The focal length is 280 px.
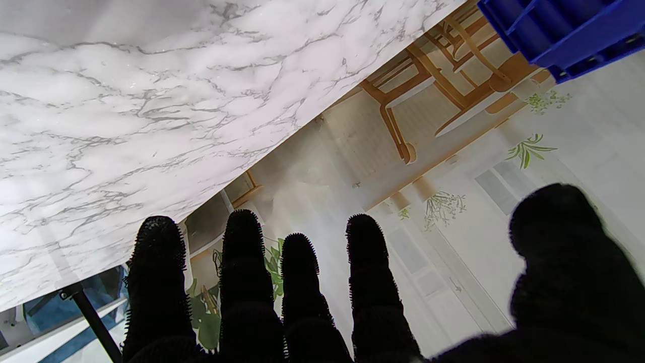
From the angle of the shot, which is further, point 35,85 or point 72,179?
point 72,179

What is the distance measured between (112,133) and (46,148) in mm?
39

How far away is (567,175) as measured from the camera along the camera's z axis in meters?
0.531

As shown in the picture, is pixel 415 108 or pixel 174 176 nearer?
pixel 174 176

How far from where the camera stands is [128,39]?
0.144 meters

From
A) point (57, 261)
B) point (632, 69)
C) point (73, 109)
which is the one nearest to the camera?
point (73, 109)

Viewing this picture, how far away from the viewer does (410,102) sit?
65.5cm

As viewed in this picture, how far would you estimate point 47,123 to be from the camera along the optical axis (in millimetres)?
162

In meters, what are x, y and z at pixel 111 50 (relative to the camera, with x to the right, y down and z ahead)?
(-0.109, -0.071, 0.144)

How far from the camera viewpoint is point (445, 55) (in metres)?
0.631

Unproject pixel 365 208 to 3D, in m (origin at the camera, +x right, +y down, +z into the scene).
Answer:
(0.114, 0.056, 0.639)

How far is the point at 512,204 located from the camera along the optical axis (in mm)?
552

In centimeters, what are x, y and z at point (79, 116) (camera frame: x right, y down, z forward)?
(-14.9, -4.3, 17.2)

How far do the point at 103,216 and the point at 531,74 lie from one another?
0.812m

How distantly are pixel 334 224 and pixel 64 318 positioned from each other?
188.8 centimetres

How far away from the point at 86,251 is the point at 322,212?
1.373 ft

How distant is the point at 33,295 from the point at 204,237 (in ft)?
0.996

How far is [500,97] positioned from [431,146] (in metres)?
0.177

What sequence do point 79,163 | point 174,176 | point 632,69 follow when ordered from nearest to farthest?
1. point 79,163
2. point 174,176
3. point 632,69

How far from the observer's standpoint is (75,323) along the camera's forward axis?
3.994 feet

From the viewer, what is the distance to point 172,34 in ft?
0.516

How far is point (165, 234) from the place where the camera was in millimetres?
95

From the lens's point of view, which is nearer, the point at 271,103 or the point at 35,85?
the point at 35,85
